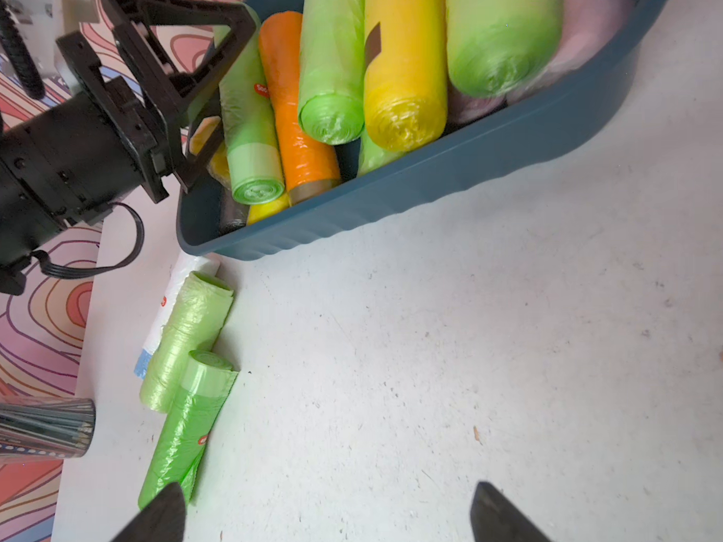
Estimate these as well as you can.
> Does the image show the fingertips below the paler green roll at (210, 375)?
Yes.
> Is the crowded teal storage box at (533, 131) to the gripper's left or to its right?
Aligning the TCP with the crowded teal storage box at (533, 131) requires a shift to the right.
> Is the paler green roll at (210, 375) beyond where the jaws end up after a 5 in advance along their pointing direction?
Yes
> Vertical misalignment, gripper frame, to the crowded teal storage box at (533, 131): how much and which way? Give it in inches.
The TCP, moving up or down in the tool frame to center on the crowded teal storage box at (533, 131), needs to go 3.2 in up.
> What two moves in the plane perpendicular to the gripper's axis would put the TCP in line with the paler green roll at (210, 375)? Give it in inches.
Aligning the claw with the paler green roll at (210, 375) in the gripper frame takes 4.4 in to the left and 4.5 in down.
